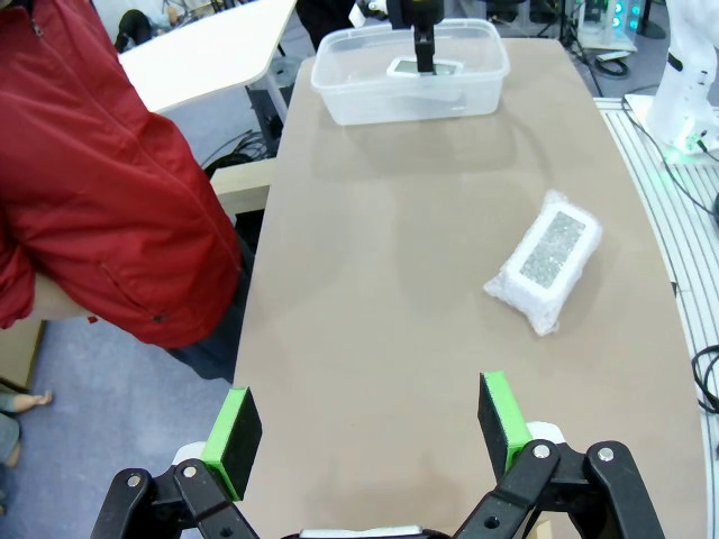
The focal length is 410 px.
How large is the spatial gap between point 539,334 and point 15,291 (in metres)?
0.667

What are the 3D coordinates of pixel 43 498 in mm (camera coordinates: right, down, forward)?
(-1622, 1119, 1369)

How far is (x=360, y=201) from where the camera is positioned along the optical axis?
0.609 meters

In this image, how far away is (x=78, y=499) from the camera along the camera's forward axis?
1.360 m

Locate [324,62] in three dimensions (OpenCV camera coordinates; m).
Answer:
(-0.072, -0.387, 0.664)

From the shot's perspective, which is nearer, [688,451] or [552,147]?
[688,451]

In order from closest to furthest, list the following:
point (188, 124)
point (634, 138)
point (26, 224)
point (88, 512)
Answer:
point (26, 224)
point (634, 138)
point (88, 512)
point (188, 124)

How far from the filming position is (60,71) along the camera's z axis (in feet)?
1.159

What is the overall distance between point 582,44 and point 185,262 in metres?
2.567

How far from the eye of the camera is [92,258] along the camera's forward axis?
1.557 ft

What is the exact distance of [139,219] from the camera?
0.511 meters

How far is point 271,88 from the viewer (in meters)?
1.193

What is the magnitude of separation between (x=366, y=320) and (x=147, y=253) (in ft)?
1.090

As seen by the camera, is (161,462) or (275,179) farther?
(161,462)

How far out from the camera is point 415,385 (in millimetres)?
461

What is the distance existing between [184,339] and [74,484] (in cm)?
152.7

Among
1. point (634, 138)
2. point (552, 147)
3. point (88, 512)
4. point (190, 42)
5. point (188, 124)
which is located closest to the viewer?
point (552, 147)

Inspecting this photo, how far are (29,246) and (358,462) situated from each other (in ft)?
1.668

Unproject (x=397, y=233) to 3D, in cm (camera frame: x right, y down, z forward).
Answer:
(4.7, -6.2, 56.9)

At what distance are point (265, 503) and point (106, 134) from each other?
1.674ft

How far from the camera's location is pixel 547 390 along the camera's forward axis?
42.7cm

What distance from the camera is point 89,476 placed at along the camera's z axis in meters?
1.414

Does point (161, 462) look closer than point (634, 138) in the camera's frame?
No
